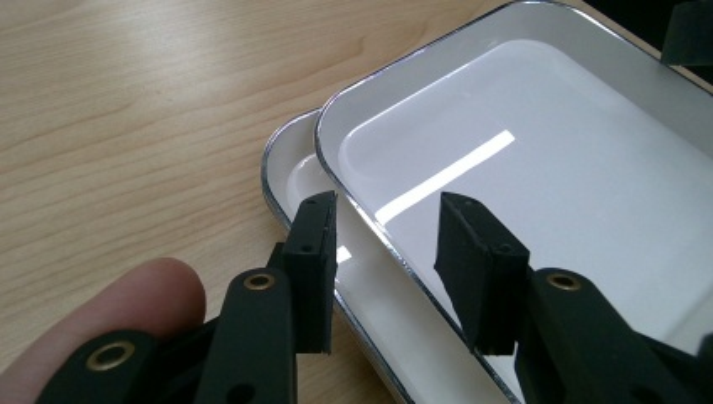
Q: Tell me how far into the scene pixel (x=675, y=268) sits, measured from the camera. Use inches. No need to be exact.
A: 6 inches
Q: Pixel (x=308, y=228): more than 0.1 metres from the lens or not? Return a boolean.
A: false
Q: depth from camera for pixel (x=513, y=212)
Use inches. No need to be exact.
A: 6 inches
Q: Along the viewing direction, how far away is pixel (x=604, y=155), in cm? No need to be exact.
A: 19 centimetres
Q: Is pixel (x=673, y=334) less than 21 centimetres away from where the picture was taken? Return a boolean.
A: true
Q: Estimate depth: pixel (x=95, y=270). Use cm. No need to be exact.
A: 13 centimetres
